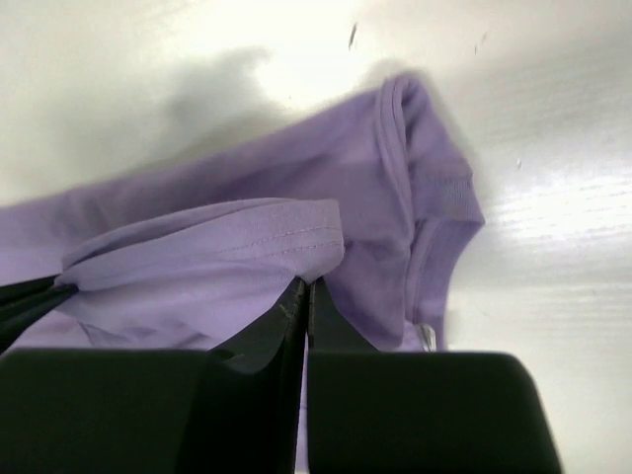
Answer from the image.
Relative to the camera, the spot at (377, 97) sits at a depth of 0.17 m.
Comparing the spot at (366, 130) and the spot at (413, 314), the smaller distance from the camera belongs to the spot at (366, 130).
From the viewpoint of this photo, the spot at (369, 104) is 0.17 m away.
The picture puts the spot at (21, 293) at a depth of 0.19 m.
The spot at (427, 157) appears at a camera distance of 0.17 m.
